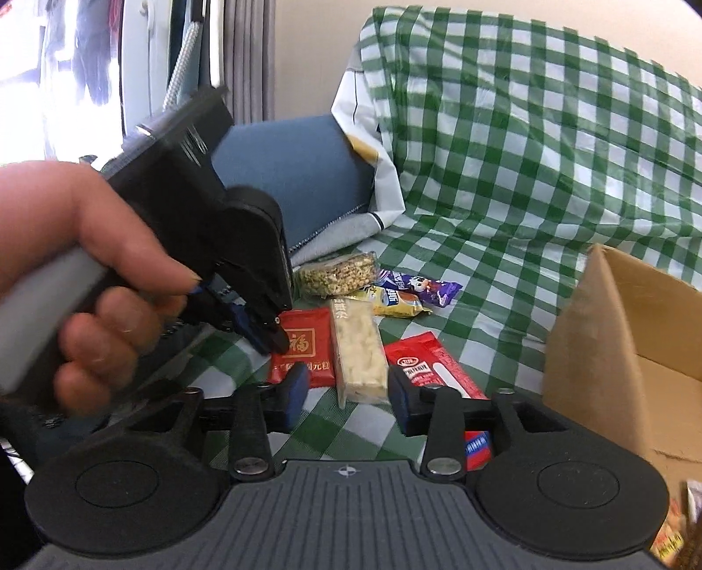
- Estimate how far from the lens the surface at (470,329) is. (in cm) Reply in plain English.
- Relative to the camera, the surface at (470,329) sits at a depth of 33.5 cm.
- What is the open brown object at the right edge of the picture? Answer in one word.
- Box
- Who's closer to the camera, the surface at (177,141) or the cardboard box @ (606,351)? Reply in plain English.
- Checking the surface at (177,141) against the cardboard box @ (606,351), the one with less depth is the surface at (177,141).
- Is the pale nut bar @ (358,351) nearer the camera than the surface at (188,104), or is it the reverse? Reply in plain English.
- Weighing the pale nut bar @ (358,351) against the surface at (188,104) for camera distance, the nearer is the surface at (188,104).
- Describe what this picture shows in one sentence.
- A hand holds a black gripper-like device near several packaged snacks on a green and white checkered cloth, with an open cardboard box to the right and black gripper jaws in the foreground.
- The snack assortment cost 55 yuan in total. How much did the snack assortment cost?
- 55 yuan
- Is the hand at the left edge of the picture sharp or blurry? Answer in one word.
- Blurry
